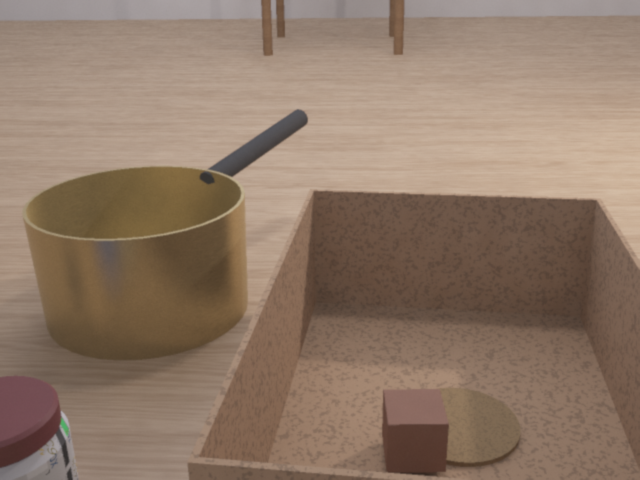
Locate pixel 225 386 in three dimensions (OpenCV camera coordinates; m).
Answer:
(-0.050, 0.078, 0.389)

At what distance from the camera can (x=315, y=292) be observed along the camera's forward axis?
716mm

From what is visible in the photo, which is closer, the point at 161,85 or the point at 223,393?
the point at 223,393

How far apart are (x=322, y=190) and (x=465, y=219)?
0.134m

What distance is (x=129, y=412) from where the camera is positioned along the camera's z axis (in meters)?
0.566

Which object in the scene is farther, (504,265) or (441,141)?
(441,141)

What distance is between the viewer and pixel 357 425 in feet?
1.781

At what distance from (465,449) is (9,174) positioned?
880mm

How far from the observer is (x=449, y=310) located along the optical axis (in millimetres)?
703

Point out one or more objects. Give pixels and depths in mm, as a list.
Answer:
- cube (414, 430): 475 mm

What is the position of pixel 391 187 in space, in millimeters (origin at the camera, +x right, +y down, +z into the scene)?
(102, -75, 1044)

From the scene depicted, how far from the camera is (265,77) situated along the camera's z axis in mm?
1823

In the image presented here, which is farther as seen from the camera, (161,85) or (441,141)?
(161,85)

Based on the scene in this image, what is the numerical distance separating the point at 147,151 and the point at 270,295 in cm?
80.5

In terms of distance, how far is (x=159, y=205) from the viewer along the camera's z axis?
0.783 metres

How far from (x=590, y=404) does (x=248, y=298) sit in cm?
33.8

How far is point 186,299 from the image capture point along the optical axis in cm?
62.8

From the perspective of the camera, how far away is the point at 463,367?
2.008 feet
